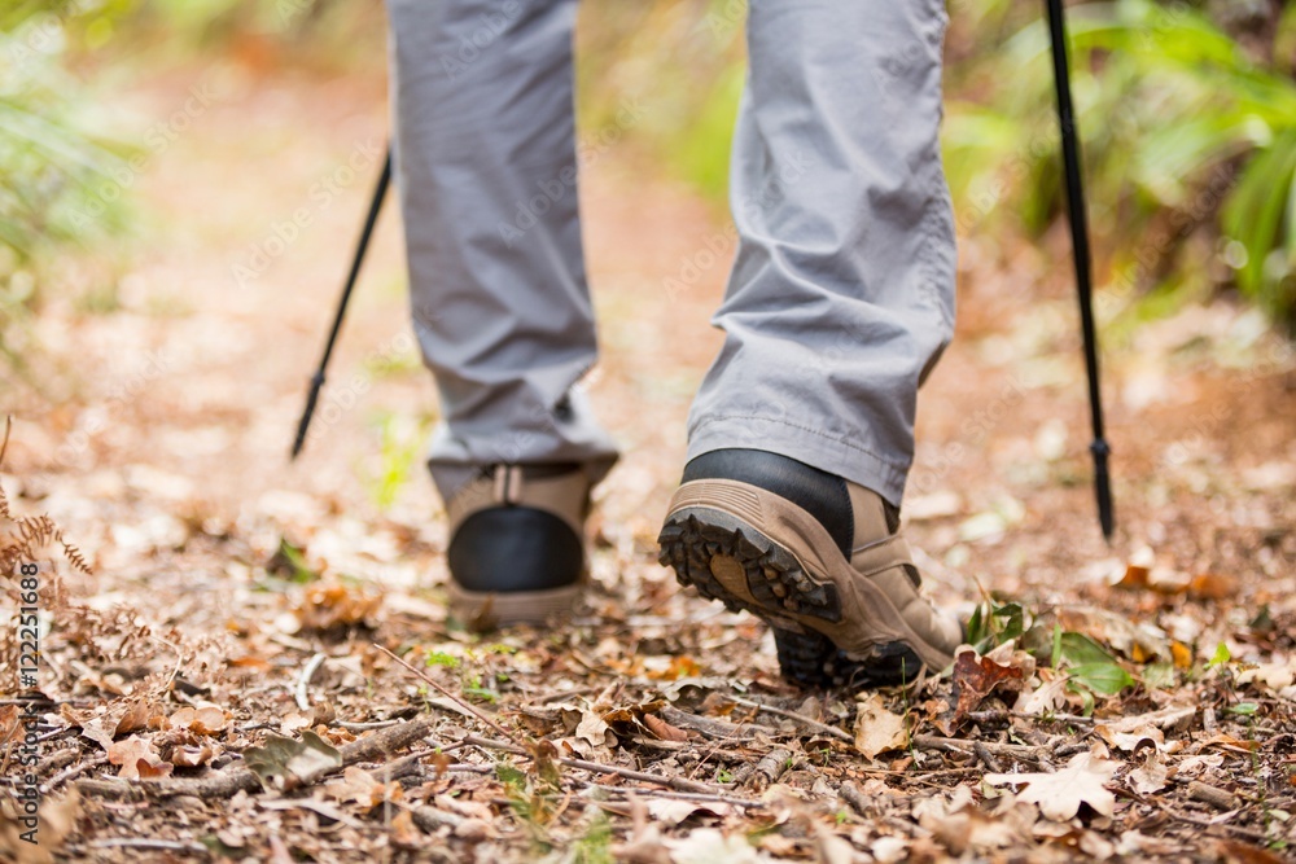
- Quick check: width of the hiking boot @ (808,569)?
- 112 mm.
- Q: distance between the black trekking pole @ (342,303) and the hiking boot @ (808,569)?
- 712 mm.
